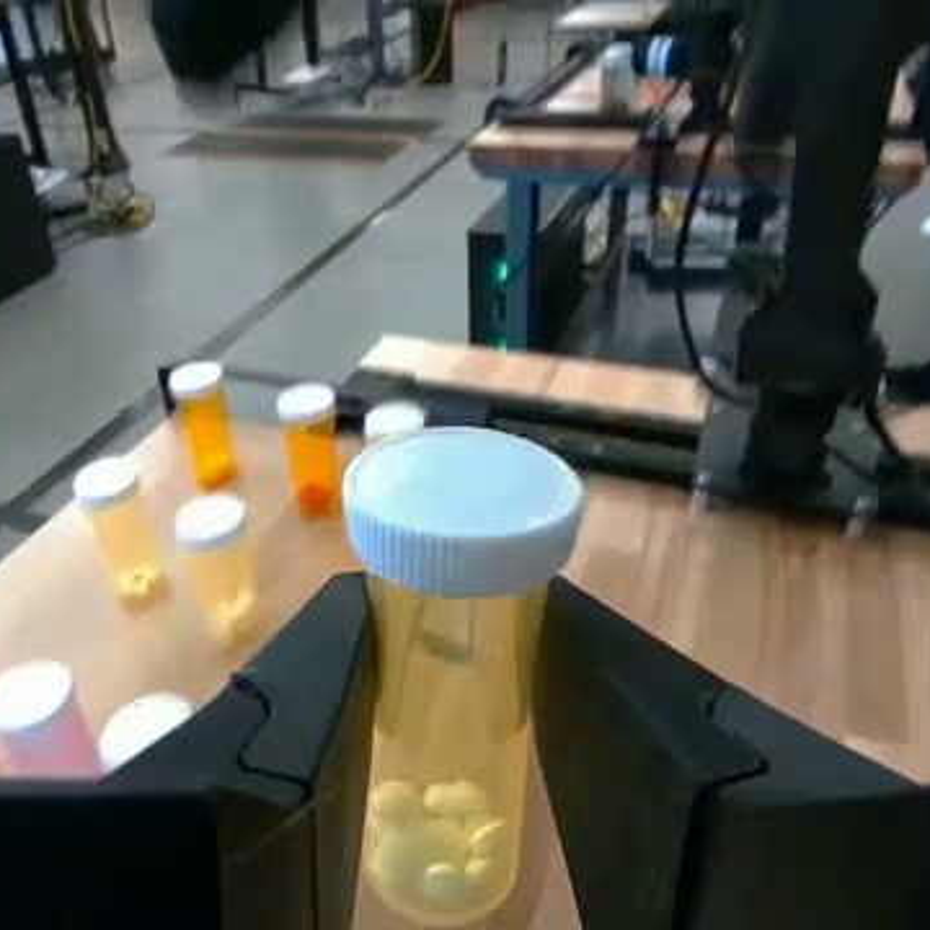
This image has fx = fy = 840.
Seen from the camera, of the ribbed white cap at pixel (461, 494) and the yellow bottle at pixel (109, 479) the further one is the yellow bottle.
